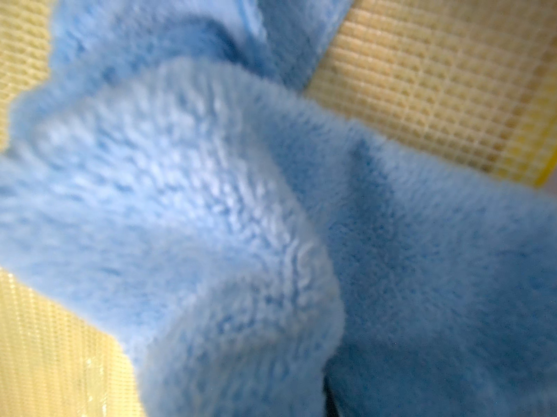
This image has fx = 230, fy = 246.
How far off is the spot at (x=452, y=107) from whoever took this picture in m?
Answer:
0.066 meters
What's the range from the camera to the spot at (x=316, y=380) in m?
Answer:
0.075 meters
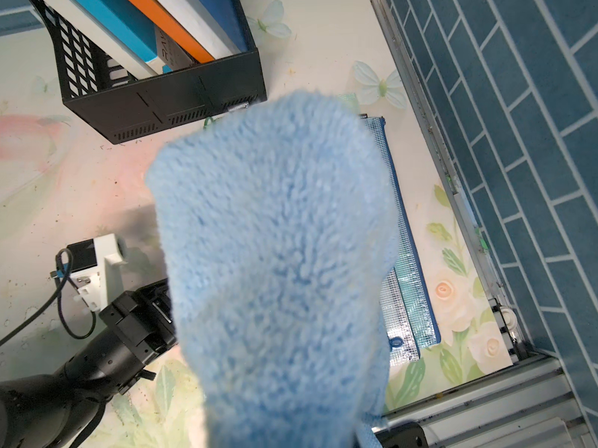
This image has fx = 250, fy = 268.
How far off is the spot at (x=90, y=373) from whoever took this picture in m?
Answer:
0.245 meters
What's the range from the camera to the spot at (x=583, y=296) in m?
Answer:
0.295 meters
